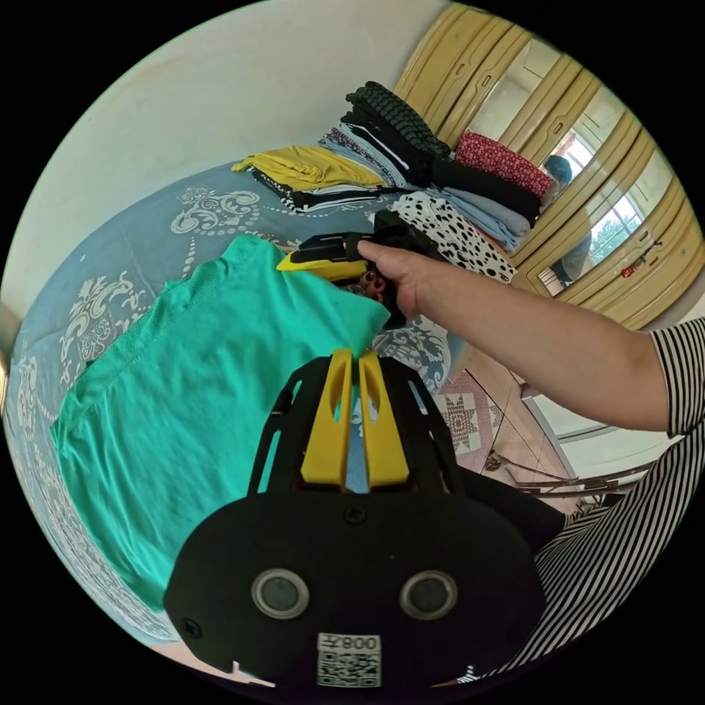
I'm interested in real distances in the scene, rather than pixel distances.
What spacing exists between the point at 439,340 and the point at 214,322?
1.283 feet

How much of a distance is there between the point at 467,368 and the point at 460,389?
0.17 m

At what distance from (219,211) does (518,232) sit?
3.026ft

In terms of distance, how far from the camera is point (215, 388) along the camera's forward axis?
0.22 metres

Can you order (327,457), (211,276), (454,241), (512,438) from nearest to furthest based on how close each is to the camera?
(327,457)
(211,276)
(454,241)
(512,438)

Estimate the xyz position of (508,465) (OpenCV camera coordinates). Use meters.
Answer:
(1.003, 0.701, 0.993)

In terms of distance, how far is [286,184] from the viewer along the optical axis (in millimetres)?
401

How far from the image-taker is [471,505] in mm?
46

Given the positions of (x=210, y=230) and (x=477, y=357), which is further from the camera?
(x=477, y=357)

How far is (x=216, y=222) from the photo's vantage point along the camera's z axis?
0.35 meters

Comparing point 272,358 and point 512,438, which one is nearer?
point 272,358

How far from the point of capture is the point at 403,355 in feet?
1.13

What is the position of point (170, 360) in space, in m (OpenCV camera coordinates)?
(-0.259, 0.004, 0.219)

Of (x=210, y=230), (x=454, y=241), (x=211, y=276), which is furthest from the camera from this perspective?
(x=454, y=241)

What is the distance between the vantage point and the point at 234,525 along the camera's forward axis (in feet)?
0.13

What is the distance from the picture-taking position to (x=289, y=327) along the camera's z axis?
278mm

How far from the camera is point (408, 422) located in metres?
0.08

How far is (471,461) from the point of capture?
0.94m

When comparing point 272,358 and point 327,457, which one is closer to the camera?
point 327,457

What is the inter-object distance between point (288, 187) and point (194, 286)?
1.236ft

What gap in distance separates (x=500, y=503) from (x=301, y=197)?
734 millimetres

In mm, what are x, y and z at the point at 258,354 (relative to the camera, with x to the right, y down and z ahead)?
(-125, -5, 252)

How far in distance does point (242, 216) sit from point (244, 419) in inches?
18.07
